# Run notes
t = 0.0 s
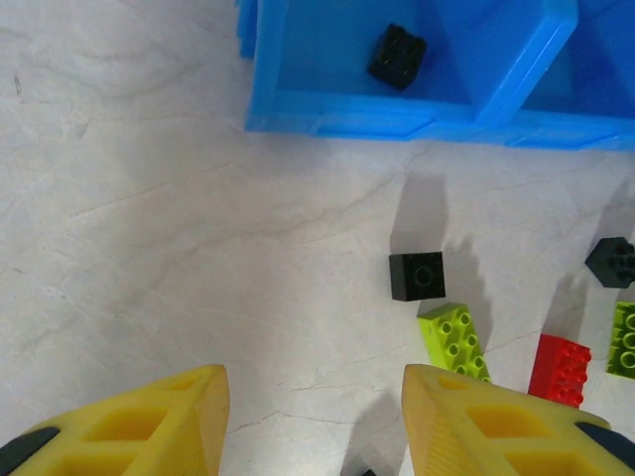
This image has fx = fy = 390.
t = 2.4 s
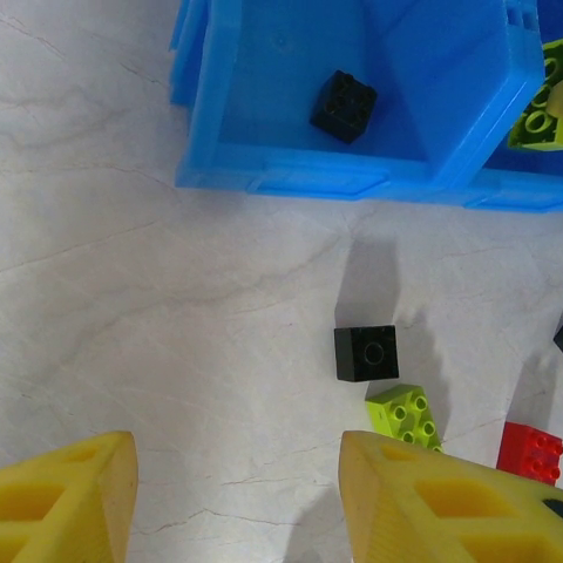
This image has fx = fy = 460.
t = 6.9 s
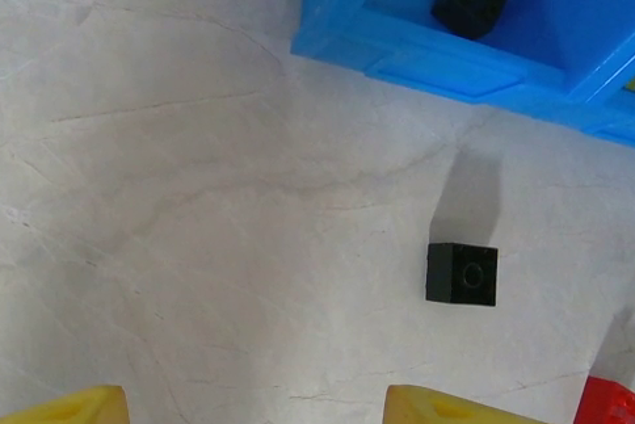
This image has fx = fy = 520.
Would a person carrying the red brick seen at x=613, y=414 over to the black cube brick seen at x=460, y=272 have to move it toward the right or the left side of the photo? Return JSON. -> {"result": "left"}
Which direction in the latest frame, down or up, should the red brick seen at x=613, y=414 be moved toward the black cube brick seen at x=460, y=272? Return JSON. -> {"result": "up"}
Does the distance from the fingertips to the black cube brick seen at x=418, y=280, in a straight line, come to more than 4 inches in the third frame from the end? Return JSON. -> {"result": true}
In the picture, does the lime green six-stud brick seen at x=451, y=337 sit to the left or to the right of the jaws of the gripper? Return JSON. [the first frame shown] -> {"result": "right"}
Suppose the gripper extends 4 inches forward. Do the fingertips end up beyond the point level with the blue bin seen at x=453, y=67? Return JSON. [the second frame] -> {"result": false}
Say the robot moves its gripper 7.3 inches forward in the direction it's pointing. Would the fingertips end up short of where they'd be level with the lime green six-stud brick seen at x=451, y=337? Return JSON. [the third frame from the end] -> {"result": false}
